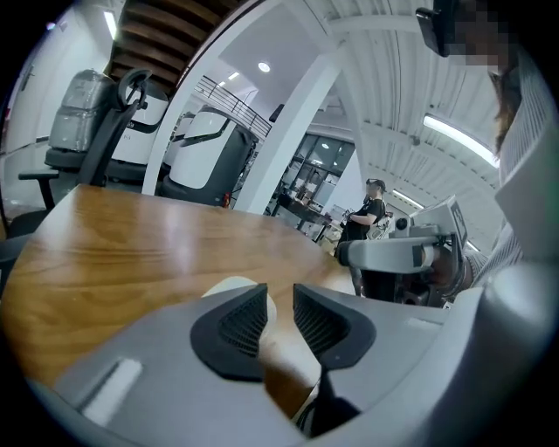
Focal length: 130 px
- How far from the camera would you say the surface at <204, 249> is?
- Maybe 281 mm.
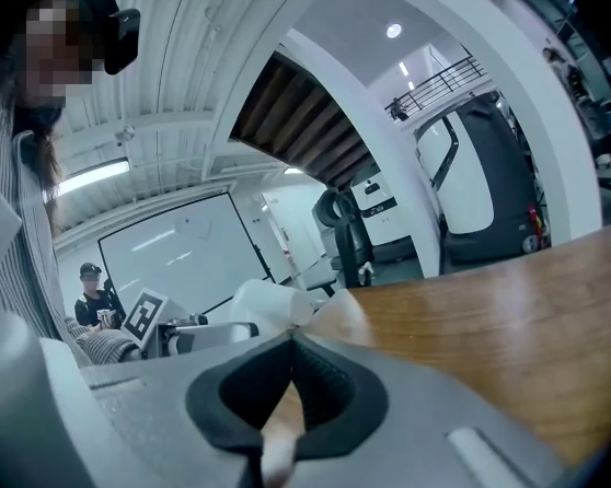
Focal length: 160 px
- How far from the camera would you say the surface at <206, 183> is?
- Maybe 2656 mm.
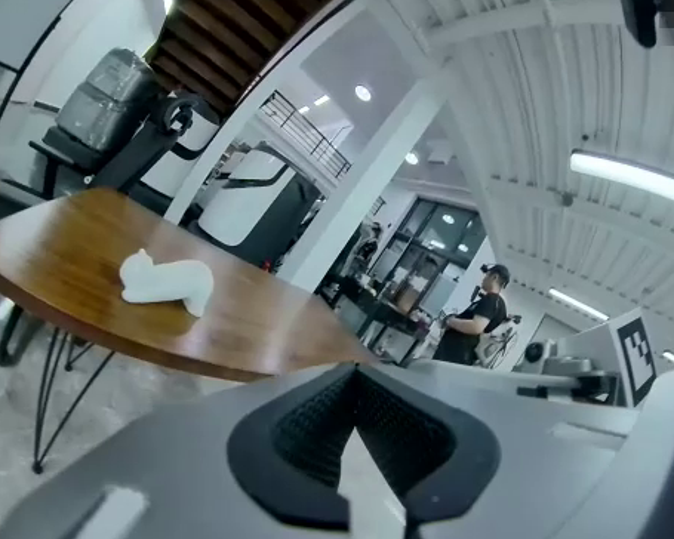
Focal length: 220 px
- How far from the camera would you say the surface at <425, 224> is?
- Maybe 7532 mm.
